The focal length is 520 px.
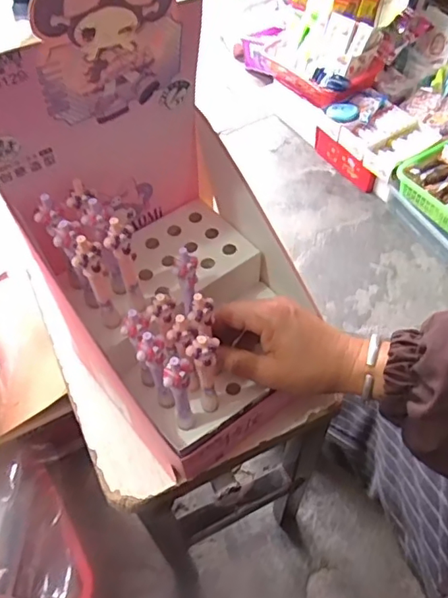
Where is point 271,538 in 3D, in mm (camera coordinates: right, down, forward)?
(73, 368, 796)

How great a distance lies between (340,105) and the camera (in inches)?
47.30

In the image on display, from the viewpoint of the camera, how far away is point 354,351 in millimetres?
398

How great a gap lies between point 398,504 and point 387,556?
285mm

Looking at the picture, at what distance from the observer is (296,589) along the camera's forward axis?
754 millimetres

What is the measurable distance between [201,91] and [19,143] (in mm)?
1929

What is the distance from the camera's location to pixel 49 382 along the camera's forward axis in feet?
1.87

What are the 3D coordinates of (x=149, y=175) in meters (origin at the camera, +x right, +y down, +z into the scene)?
(-0.064, -0.107, 0.463)

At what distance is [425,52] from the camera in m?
1.32

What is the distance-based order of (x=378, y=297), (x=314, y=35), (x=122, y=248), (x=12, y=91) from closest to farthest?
(x=12, y=91), (x=122, y=248), (x=378, y=297), (x=314, y=35)

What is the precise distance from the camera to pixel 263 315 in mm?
400

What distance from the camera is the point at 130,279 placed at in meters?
0.41

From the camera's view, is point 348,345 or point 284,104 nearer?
point 348,345

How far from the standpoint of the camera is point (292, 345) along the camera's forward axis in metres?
0.40

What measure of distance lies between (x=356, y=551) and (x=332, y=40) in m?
1.08

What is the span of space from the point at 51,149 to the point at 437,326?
297 mm

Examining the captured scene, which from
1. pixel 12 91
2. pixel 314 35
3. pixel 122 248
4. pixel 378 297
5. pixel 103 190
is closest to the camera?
pixel 12 91

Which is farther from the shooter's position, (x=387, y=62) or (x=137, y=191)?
(x=387, y=62)

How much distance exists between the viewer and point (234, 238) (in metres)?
0.48

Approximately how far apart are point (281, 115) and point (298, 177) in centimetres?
19.7

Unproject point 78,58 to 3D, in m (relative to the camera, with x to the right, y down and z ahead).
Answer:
(-0.091, -0.152, 0.342)

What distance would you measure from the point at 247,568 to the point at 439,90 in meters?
1.13

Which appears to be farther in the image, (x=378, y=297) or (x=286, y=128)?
(x=286, y=128)
